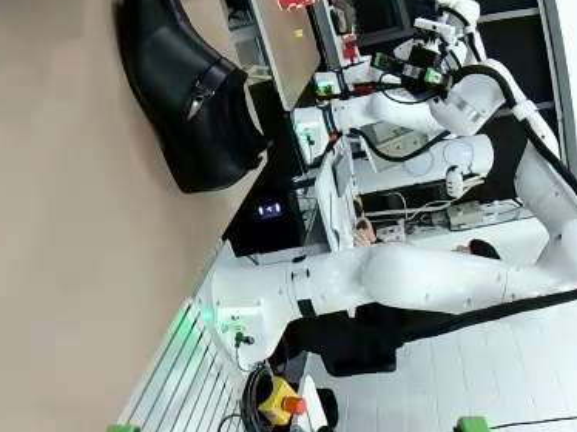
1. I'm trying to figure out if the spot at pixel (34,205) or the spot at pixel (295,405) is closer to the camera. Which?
spot at pixel (34,205)
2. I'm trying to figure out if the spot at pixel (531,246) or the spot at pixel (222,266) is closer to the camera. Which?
spot at pixel (222,266)
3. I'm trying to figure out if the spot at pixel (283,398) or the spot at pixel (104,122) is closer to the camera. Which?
spot at pixel (104,122)
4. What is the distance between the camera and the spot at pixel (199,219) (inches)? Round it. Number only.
28
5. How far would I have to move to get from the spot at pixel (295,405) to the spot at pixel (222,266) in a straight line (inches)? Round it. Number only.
12
